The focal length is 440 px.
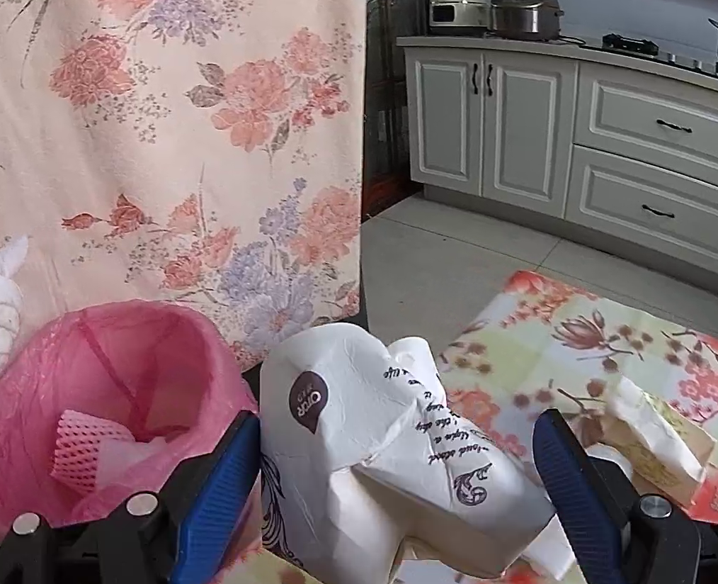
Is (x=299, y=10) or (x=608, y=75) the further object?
(x=608, y=75)

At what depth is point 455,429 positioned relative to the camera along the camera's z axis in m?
0.095

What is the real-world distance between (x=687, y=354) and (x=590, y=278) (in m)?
1.245

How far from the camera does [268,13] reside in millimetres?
439

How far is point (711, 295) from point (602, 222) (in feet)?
1.763

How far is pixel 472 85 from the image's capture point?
157.2 centimetres

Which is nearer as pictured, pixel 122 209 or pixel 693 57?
pixel 122 209

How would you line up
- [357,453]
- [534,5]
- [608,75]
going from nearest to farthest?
[357,453]
[608,75]
[534,5]

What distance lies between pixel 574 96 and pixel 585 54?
0.170m

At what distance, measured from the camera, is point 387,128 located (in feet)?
6.805

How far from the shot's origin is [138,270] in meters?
0.442

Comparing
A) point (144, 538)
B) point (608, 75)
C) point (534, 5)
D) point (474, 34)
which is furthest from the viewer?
point (474, 34)

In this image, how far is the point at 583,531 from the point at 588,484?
0.010 m

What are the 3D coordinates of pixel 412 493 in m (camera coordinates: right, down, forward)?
(0.011, 0.043, 0.086)

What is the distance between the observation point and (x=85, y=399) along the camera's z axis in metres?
0.364

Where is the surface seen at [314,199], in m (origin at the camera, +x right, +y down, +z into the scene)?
(-0.065, -0.131, 0.610)

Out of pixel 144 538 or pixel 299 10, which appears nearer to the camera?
pixel 144 538

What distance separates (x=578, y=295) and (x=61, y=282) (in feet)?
1.776

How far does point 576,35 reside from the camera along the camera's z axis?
1.571 m

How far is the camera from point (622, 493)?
0.221ft

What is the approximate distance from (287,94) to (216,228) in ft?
0.620

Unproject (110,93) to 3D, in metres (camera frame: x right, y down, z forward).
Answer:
(-0.242, -0.189, 0.338)

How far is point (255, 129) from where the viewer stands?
0.499 meters
